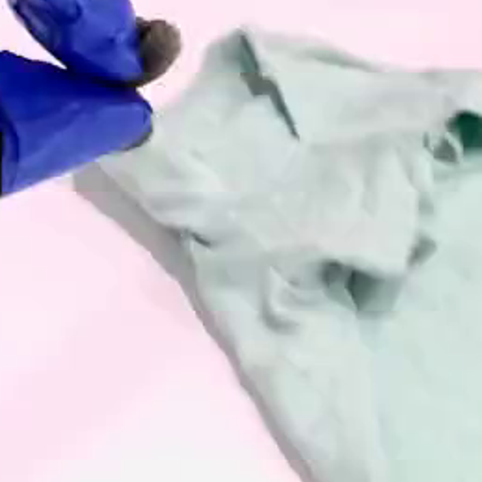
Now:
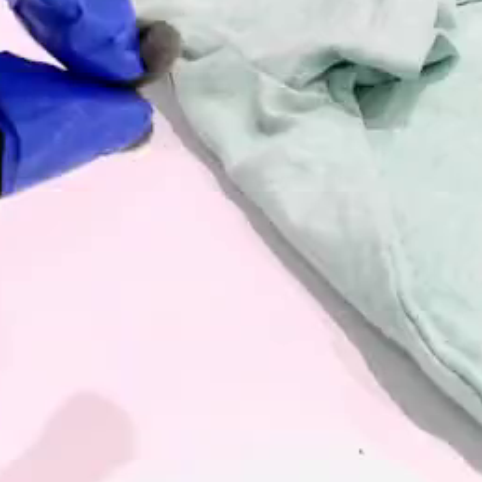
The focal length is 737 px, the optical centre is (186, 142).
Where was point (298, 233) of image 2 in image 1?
[304, 446]
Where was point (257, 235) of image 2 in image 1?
[271, 436]
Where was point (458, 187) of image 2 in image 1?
[434, 395]
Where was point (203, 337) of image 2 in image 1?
out of view
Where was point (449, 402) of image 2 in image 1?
out of view
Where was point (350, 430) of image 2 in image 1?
out of view
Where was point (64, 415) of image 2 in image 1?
out of view
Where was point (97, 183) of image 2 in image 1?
[135, 369]
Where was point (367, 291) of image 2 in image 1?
out of view
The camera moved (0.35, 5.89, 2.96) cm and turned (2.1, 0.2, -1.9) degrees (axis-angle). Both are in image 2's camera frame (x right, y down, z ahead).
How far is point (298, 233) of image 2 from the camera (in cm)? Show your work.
In image 1: (304, 446)
Lens distortion: small
With the camera's turn undone = (304, 446) rotated by (-2.1, -0.2, 1.9) degrees = (292, 482)
Disparity in y = 482 - 233 = 249 px
Pixels from centre = 482 - 142 = 340 px
Depth = (focal length * move down - pixels from centre * move ahead) / disparity = (737 * 5.89 - 340 * 2.96) / 249 = (4340.93 - 1006.4) / 249 = 3334.53 / 249 = 13.4 cm
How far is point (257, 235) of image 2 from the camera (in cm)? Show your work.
In image 1: (271, 436)
Lens distortion: small
With the camera's turn undone = (271, 436) rotated by (-2.1, -0.2, 1.9) degrees = (259, 470)
Disparity in y = 470 - 235 = 235 px
Pixels from centre = 470 - 142 = 328 px
Depth = (focal length * move down - pixels from centre * move ahead) / disparity = (737 * 5.89 - 328 * 2.96) / 235 = (4340.93 - 970.88) / 235 = 3370.05 / 235 = 14.3 cm
